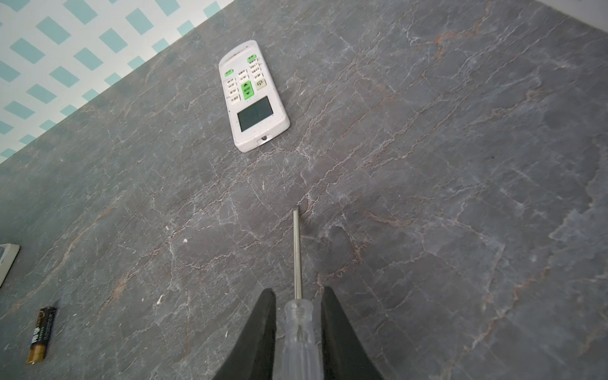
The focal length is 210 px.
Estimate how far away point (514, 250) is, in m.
0.12
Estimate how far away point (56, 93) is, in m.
0.42
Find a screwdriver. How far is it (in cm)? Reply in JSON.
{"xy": [300, 352], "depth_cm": 6.5}
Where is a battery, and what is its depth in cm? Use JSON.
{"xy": [49, 313], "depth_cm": 21.2}
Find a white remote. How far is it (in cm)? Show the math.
Pixel: (256, 110)
Opposite edges: (226, 104), (274, 85)
Apparent span = sqrt((274 - 226)^2 + (104 - 85)^2) = 52 px
True span ≈ 5.6 cm
Depth = focal length * true span / apparent span = 210 * 5.6 / 52 = 22.6 cm
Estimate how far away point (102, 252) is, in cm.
22.8
